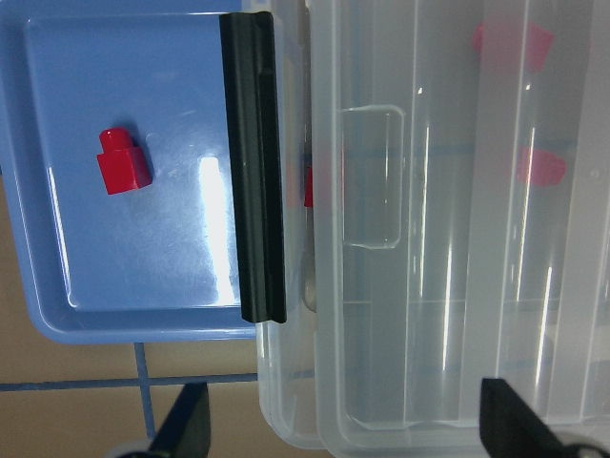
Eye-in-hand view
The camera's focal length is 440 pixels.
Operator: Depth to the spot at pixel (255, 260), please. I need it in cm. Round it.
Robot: approximately 26 centimeters
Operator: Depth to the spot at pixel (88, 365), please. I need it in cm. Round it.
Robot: approximately 48 centimeters
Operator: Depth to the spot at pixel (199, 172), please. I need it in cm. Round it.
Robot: approximately 43 centimeters
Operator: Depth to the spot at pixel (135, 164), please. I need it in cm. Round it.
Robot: approximately 40 centimeters
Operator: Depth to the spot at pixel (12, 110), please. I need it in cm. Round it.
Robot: approximately 40 centimeters
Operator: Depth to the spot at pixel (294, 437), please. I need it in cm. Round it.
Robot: approximately 30 centimeters
